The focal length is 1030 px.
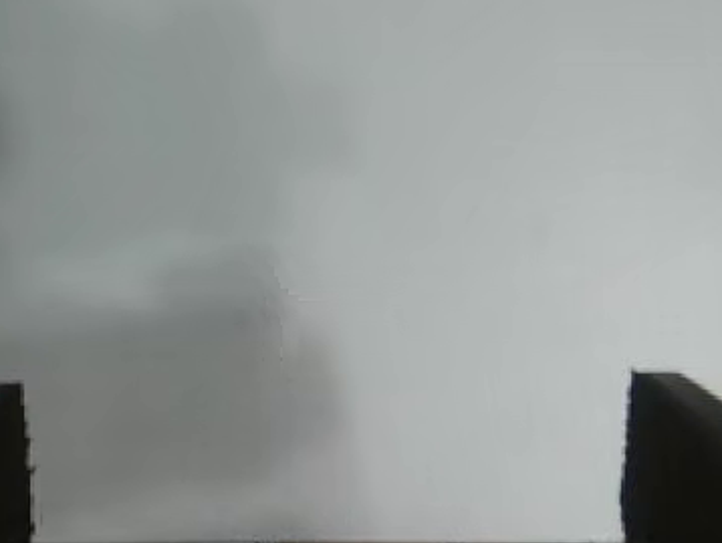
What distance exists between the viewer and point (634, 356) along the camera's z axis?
10.92 inches

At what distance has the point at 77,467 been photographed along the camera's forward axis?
0.878 ft

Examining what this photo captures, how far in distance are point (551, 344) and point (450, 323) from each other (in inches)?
1.06

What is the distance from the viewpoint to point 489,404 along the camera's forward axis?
0.276 m

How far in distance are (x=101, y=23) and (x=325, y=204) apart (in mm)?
74

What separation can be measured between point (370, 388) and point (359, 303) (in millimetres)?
22

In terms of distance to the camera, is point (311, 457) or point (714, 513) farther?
point (311, 457)

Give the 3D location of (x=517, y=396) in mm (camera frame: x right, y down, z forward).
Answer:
(41, 32, 276)

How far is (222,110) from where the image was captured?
263 mm

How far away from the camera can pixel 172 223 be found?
0.867 ft

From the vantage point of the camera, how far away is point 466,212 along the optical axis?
27.0 centimetres

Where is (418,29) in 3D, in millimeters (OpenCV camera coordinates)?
(15, -63, 265)

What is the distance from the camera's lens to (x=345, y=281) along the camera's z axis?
0.269 meters

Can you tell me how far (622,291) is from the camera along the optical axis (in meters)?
0.275

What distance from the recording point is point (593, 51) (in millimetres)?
269

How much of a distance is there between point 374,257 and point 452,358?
33mm

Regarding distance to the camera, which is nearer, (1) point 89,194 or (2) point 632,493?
(2) point 632,493

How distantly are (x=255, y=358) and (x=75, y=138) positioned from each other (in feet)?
0.240

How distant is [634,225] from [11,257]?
16.1cm

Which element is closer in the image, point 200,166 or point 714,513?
point 714,513

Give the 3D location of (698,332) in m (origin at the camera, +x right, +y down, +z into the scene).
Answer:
(0.087, 0.015, 0.277)
